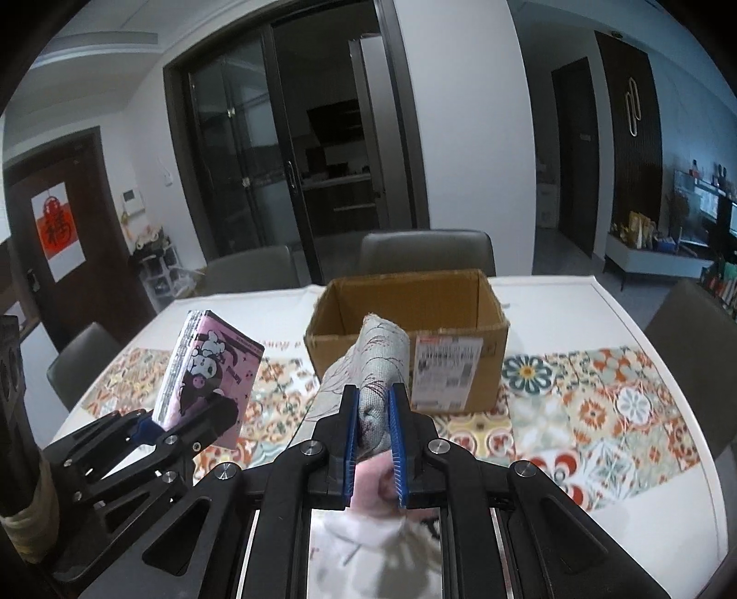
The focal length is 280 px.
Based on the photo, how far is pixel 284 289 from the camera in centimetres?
84.1

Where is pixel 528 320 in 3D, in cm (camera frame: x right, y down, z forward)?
(31.5, 0.7, 51.5)

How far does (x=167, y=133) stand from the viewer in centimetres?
124.4

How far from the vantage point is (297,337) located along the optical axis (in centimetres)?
59.0

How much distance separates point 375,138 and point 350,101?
201.1cm

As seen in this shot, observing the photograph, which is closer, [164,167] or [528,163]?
[528,163]

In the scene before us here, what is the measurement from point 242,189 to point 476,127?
1439mm

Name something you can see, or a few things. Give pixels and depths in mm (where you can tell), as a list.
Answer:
- open cardboard box (461, 323)
- beige cloth pouch (376, 369): 119 mm
- white tablecloth (576, 304): 526 mm

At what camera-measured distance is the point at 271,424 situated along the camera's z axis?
0.402 metres

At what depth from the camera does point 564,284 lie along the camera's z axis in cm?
60.0

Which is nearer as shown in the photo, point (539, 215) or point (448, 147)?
point (448, 147)

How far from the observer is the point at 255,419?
16.27 inches

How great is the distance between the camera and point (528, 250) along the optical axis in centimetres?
137.3

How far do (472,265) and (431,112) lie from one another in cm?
93.0

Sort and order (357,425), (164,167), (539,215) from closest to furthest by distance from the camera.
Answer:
(357,425) → (164,167) → (539,215)

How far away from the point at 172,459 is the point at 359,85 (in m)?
1.815

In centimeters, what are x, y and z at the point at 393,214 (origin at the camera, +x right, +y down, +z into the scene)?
(12.3, -61.1, 160.4)

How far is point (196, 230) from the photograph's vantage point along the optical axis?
1.654 metres
